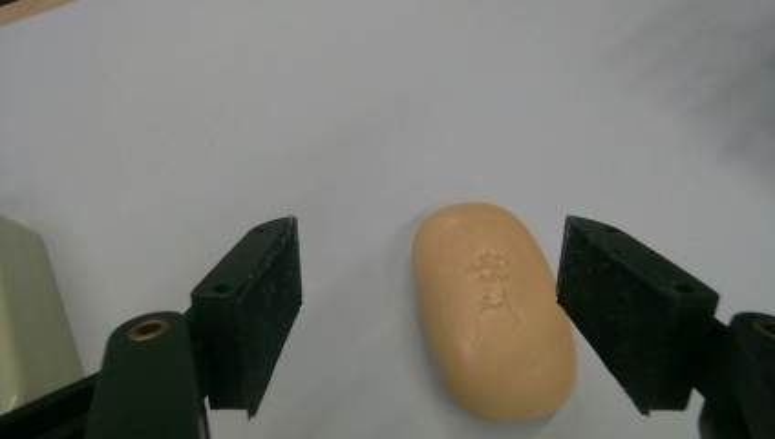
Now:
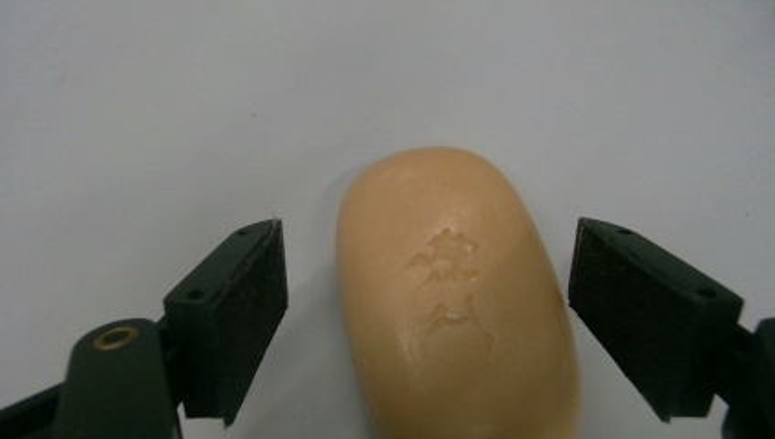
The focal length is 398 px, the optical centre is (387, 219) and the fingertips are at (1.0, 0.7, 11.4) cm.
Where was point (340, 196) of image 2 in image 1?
[413, 232]
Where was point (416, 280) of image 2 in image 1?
[470, 280]
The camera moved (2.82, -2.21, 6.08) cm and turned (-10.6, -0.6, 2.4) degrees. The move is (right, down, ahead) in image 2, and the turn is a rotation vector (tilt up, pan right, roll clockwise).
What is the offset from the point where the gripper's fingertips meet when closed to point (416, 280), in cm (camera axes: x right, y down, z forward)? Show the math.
In image 1: (470, 280)
Lens distortion: small
Without the rotation = (470, 280) rotated by (10.6, 0.6, -2.4) degrees = (474, 202)
Disparity in y = 202 − 280 = -78 px
Pixels from centre = 202 − 219 = -17 px
Depth = (focal length × move down − pixels from centre × move ahead) ÷ disparity = (398 × (-2.21) − (-17) × 6.08) ÷ (-78) = (-879.58 − (-103.36)) ÷ (-78) = -776.22 ÷ (-78) = 10.0 cm
Right of the camera = (x − centre x) × depth ÷ focal length = (416 − 387) × 10.0 ÷ 398 = 0.7 cm
Down from the camera = (y − centre y) × depth ÷ focal length = (280 − 219) × 10.0 ÷ 398 = 1.5 cm
From the fingertips = (right, down, depth) − fingertips = (0.7, 1.5, 10.0) − (1.0, 0.7, 11.4) = (-0.3, 0.8, -1.4) cm
If I closed now, would that point be between the fingertips? yes
